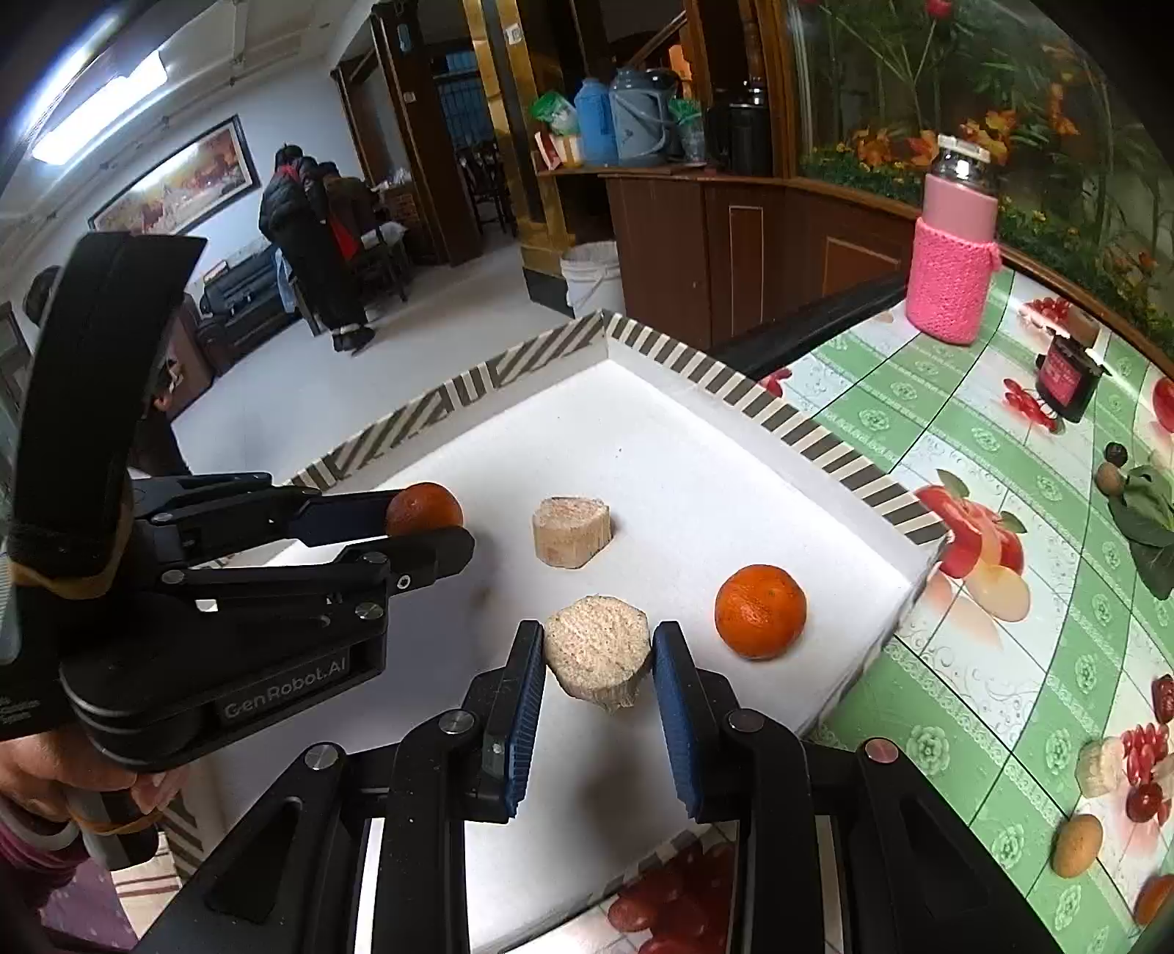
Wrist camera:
Operator: I want to know how far the beige cut chunk at (x=596, y=641) is from the camera.
Robot: 11.3 cm.
Operator: Could you tell me the width of the beige cut chunk at (x=596, y=641)?
Robot: 2.9 cm.
